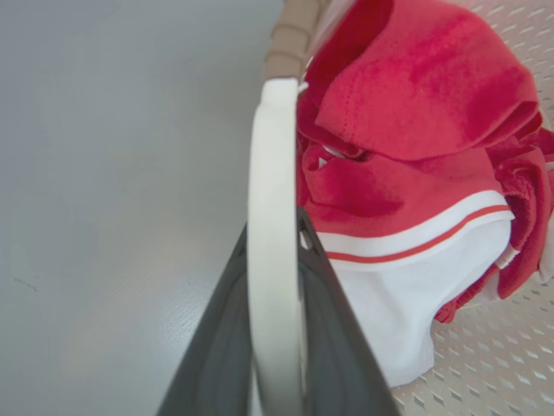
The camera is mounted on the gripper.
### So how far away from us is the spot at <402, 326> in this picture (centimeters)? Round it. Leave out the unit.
13

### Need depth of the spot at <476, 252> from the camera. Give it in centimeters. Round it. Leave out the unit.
13

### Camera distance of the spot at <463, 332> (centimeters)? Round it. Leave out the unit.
22

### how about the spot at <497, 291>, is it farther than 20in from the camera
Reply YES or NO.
NO

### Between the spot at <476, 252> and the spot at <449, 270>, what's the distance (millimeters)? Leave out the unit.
17

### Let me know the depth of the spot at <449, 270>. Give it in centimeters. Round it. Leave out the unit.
13

